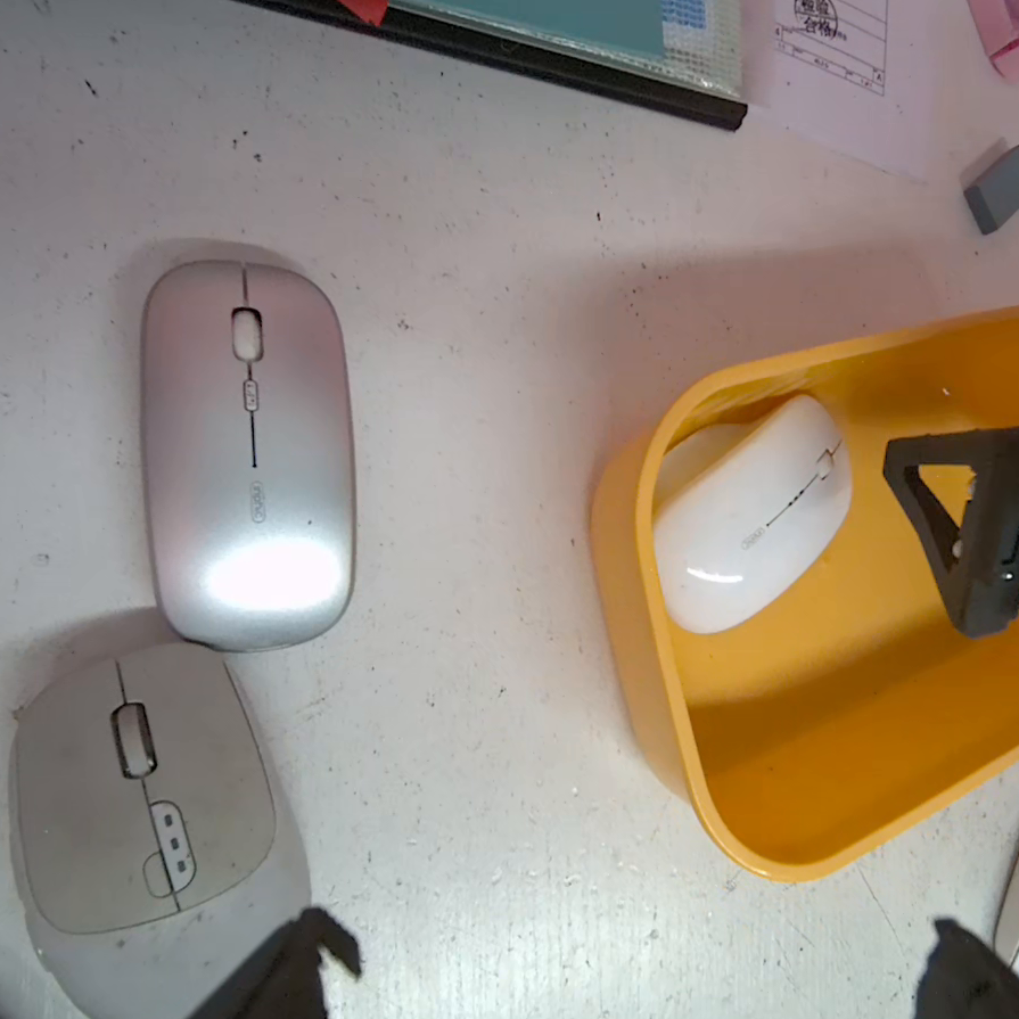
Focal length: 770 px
distance from camera to the white mouse at pixel 157,856? A rough figure will do.
Answer: 20 centimeters.
distance from camera to the grey mouse at pixel 241,359? A rough figure will do.
Answer: 22 centimeters.
How distant is the grey mouse at pixel 241,359 from the white mouse at pixel 157,856? A rough figure will do.
Answer: 13 centimeters.
What is the length of the grey mouse at pixel 241,359 at its widest or tallest, whichever is longer? A rough figure will do.
Answer: 11 centimeters.
